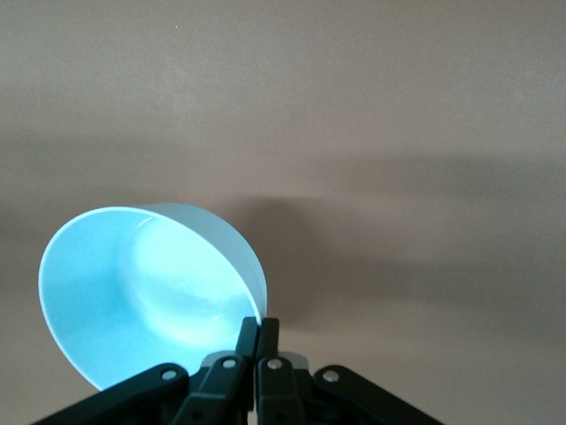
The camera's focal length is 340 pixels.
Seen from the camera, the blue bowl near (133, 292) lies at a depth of 7.7 inches.
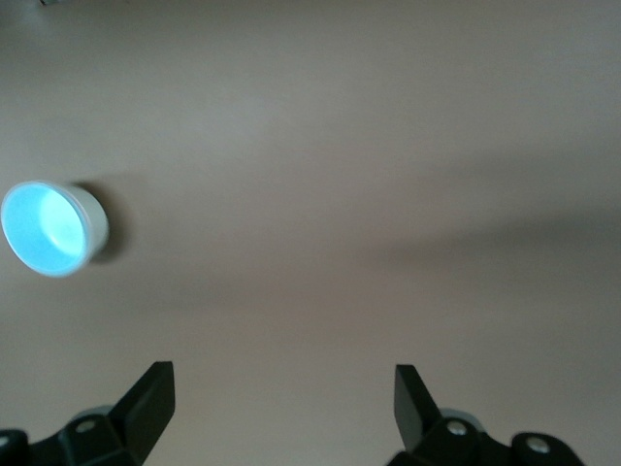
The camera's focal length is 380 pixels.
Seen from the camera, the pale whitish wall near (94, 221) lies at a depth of 19.1 inches.
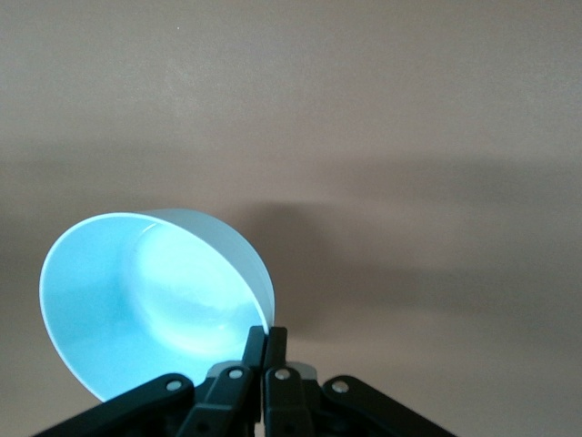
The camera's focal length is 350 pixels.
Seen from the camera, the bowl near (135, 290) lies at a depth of 7.7 inches.
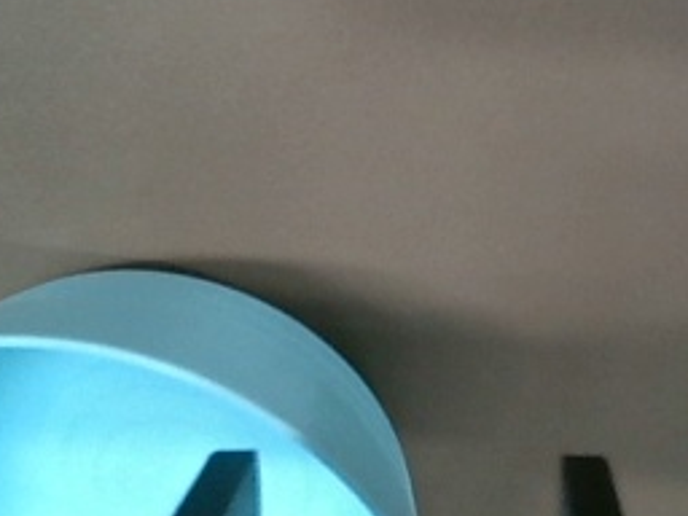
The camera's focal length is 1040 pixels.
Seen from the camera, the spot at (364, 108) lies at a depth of 7.2 inches.
